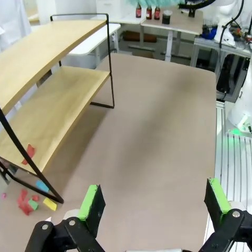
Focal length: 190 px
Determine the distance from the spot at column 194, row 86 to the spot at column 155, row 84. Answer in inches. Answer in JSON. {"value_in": 7.2}
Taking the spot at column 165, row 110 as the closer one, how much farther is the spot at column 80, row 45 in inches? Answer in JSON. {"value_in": 18.3}
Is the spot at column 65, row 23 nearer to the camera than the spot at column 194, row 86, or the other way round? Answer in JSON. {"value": "spot at column 65, row 23"}
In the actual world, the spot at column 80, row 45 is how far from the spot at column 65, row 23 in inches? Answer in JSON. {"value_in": 29.5}
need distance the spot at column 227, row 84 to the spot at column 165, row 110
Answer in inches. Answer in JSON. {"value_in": 71.9}
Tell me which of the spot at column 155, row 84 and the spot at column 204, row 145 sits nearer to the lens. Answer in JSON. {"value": "spot at column 204, row 145"}
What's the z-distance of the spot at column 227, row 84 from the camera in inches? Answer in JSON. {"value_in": 82.9}
